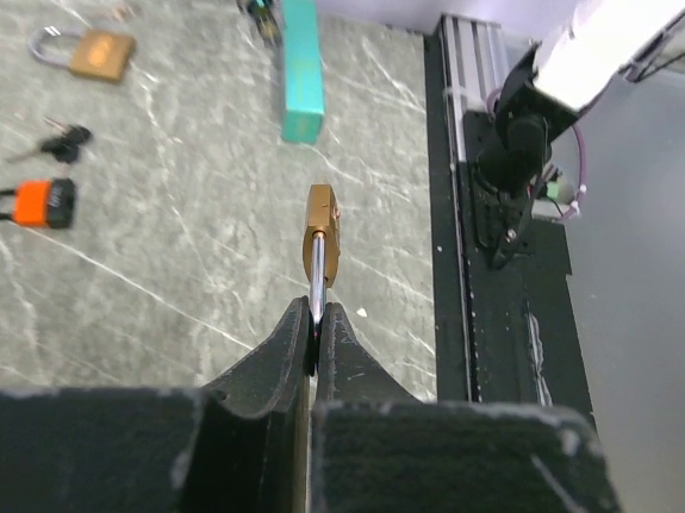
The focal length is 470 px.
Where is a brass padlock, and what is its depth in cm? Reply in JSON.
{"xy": [101, 52], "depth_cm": 50.0}
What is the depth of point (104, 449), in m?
0.032
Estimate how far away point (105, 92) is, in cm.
49.7
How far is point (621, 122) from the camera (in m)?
0.653
